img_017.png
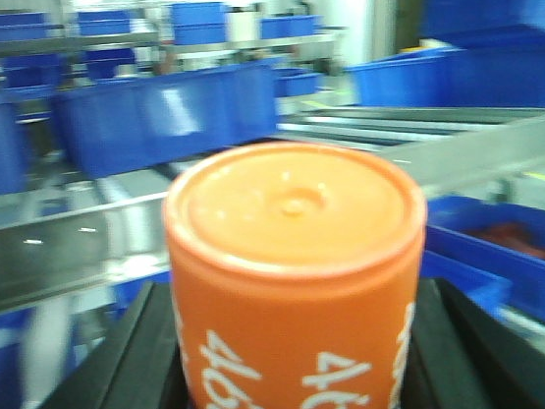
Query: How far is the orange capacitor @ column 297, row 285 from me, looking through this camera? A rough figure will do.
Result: Around 71mm.
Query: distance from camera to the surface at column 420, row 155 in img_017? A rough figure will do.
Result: Approximately 799mm.
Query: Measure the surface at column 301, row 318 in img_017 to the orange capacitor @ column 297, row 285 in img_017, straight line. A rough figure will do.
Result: They're about 6mm apart.
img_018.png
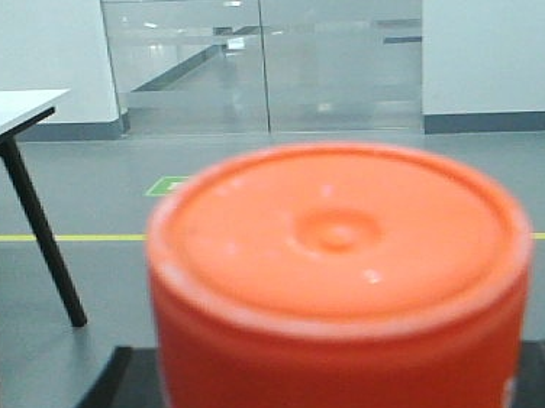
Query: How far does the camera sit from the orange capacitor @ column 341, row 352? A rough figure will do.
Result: About 68mm.
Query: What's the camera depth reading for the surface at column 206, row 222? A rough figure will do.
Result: Maybe 85mm.
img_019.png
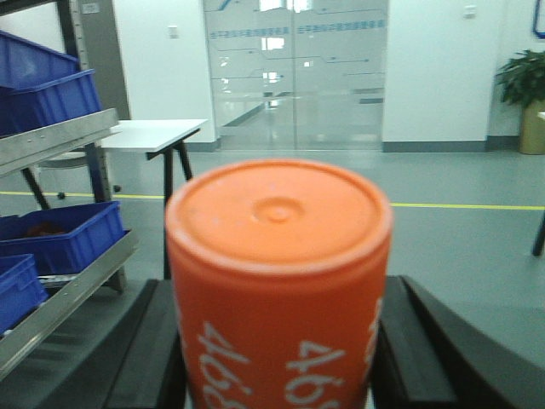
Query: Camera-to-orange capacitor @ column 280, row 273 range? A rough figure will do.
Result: 68mm.
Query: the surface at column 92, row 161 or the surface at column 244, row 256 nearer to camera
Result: The surface at column 244, row 256 is closer.
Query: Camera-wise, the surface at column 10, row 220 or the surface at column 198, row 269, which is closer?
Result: It's the surface at column 198, row 269.
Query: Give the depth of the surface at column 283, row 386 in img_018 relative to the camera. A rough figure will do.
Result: It's roughly 71mm from the lens.
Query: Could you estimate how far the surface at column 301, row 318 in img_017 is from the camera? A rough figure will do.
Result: Its depth is about 73mm.
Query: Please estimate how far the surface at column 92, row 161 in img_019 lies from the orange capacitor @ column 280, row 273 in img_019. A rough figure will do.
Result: About 1977mm apart.
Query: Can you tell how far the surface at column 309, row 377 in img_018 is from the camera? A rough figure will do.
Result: About 70mm.
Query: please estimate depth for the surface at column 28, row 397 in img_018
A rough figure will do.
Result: It's 1950mm away.
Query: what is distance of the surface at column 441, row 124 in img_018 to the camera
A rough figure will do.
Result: 4061mm from the camera.
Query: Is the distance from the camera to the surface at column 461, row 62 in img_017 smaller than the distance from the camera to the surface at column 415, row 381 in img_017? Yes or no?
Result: No
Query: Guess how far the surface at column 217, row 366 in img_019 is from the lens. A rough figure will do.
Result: 79mm, roughly.
